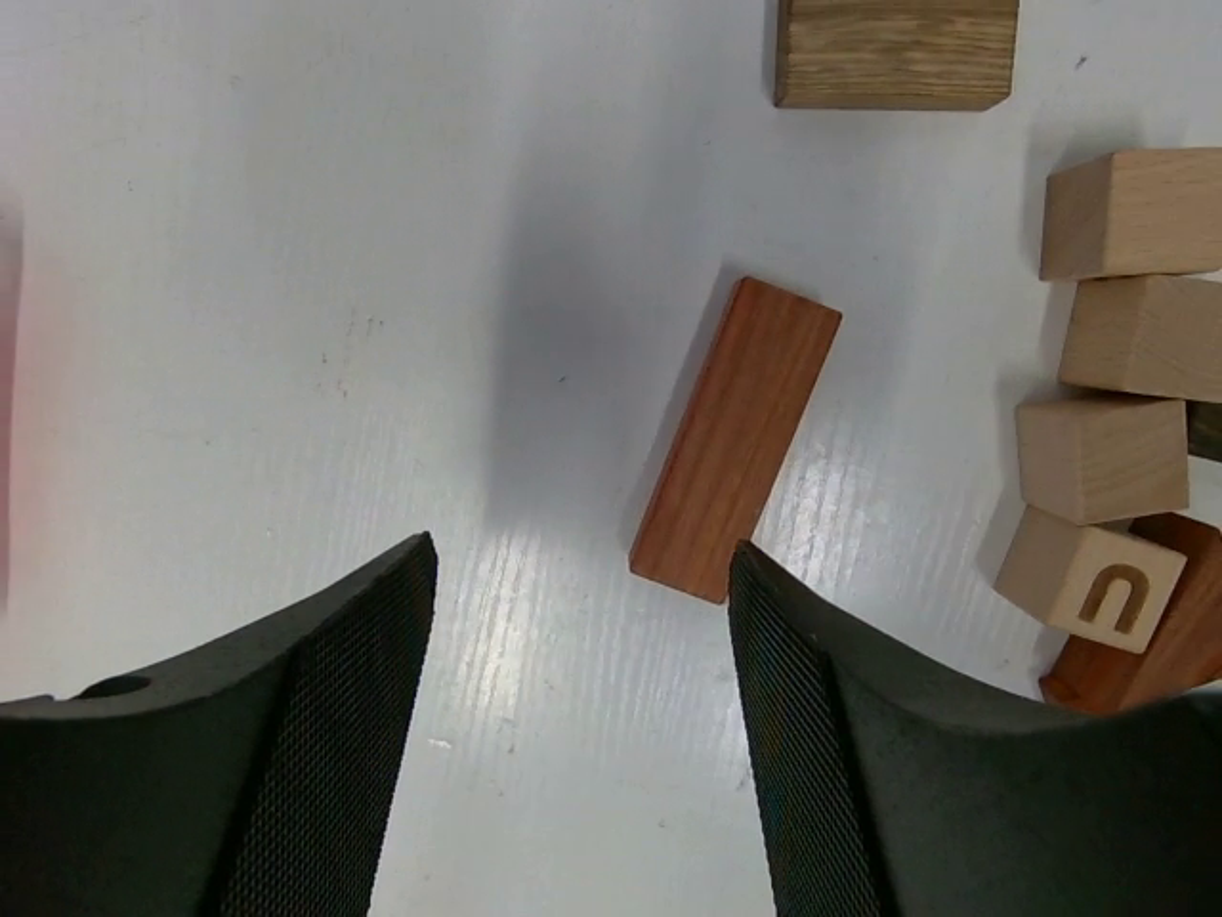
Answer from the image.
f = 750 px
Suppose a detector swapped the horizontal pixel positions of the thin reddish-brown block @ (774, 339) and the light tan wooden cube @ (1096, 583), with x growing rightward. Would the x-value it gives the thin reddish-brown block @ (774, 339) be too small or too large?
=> too large
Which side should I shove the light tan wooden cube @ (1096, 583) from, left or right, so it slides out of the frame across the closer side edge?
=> left
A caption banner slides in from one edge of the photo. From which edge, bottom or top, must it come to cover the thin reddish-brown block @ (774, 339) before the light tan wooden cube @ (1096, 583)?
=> top
